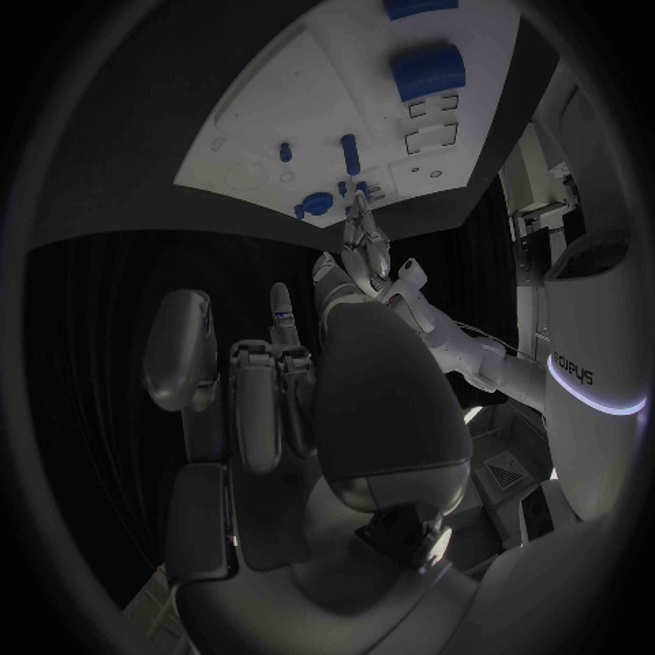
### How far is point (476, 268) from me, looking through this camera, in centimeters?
The depth is 102.7 centimeters.

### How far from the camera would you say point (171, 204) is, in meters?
Looks like 0.209 meters.

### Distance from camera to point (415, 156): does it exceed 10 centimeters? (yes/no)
Yes

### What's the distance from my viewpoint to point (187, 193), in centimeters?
Around 20.6 centimeters.

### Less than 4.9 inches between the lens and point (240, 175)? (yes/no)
No

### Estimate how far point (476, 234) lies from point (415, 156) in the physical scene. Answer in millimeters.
I get 1311 millimeters.

